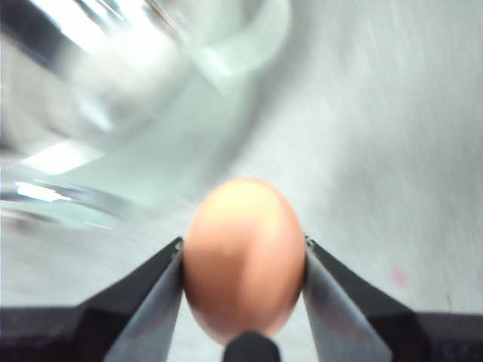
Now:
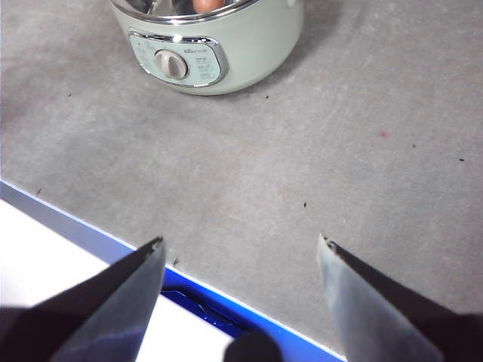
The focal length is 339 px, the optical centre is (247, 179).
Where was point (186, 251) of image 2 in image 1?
out of view
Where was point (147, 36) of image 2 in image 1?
out of view
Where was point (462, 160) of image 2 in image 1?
out of view
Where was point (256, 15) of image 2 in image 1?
[158, 136]
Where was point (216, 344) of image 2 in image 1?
out of view
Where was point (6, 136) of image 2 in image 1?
out of view
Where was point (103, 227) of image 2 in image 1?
out of view
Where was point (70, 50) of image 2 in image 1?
out of view
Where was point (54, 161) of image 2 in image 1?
out of view
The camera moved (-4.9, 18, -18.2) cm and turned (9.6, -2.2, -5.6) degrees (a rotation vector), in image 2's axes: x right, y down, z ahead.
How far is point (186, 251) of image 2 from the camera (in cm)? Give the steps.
Same point in image 1: out of view, so can't triangulate
Depth ≈ 38.8 cm
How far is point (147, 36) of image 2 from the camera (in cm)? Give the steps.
Same point in image 1: out of view, so can't triangulate
Depth ≈ 38.2 cm
